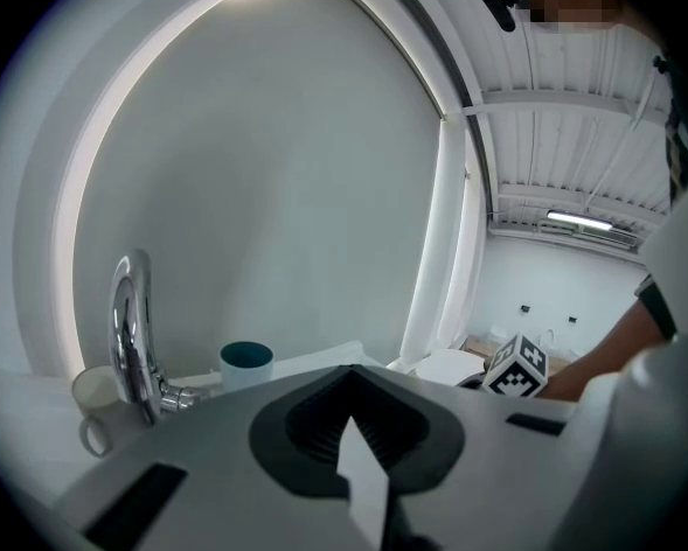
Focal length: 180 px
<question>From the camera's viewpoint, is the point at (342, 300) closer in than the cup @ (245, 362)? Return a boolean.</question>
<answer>false</answer>
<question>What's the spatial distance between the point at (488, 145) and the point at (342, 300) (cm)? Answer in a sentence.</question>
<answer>The distance from the point at (488, 145) to the point at (342, 300) is 218.2 cm.</answer>
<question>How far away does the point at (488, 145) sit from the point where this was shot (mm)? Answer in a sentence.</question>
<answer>The distance between the lens and the point at (488, 145) is 1268 mm.</answer>
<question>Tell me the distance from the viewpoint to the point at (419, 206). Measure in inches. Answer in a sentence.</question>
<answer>From where the picture was taken, the point at (419, 206) is about 38.6 in away.</answer>
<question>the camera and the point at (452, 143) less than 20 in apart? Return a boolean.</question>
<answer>false</answer>
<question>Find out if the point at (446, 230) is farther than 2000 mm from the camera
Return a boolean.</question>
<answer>false</answer>
